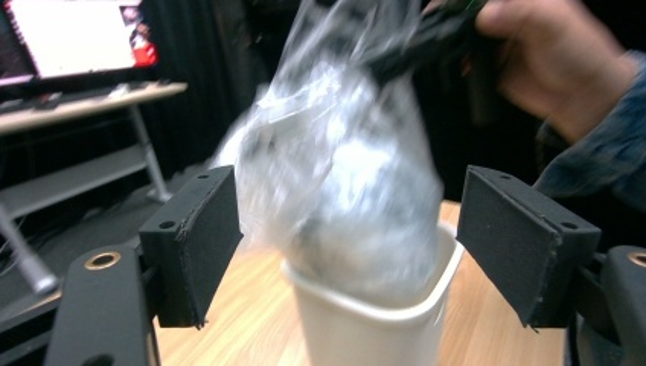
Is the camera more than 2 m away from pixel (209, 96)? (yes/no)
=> yes
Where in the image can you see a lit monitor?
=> (75, 38)
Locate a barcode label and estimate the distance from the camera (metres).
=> I can't answer that: there isn't a barcode label in the photo.
